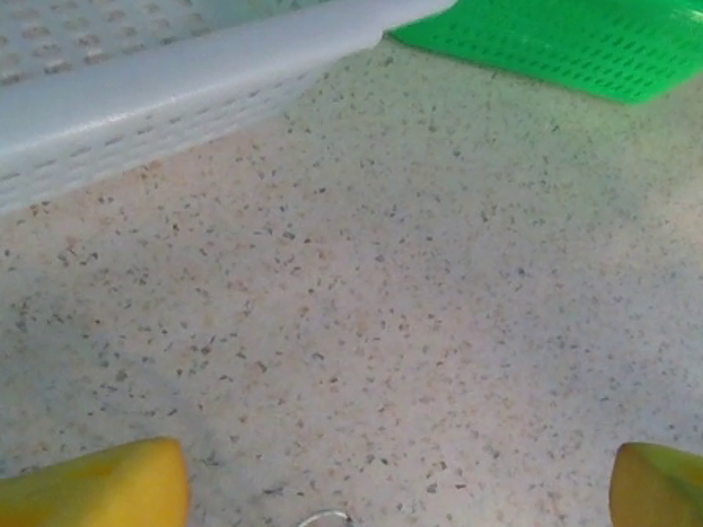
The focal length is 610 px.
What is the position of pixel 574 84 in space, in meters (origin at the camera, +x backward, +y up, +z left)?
(-0.337, 0.102, -0.127)

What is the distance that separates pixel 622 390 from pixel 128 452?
0.812 ft

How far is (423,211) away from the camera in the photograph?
0.924 ft

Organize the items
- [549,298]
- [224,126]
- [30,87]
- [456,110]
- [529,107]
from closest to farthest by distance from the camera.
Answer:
[30,87], [224,126], [549,298], [456,110], [529,107]

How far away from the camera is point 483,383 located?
0.255 m

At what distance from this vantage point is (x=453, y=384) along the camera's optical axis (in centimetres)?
25.0

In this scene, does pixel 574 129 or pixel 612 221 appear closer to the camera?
pixel 612 221

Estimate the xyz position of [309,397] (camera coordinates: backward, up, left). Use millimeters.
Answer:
(-229, -49, 15)

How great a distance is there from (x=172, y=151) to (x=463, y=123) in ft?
0.493

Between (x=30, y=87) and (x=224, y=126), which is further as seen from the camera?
(x=224, y=126)

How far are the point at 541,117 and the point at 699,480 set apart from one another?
0.956ft

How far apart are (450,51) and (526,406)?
183 millimetres

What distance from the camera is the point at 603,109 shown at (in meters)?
0.359

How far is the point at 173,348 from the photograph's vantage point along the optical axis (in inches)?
8.68

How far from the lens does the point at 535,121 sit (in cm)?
33.4

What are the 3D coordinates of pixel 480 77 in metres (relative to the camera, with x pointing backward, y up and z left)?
(-0.333, 0.103, -0.072)

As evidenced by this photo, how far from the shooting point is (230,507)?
0.205 meters

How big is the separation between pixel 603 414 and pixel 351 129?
17.3cm

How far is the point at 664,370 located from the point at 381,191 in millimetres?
163

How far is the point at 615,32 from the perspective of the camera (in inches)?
11.08

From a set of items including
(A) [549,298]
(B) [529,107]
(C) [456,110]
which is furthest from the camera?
(B) [529,107]

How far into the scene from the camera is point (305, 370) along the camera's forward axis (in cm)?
23.2

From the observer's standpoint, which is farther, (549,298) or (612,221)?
(612,221)
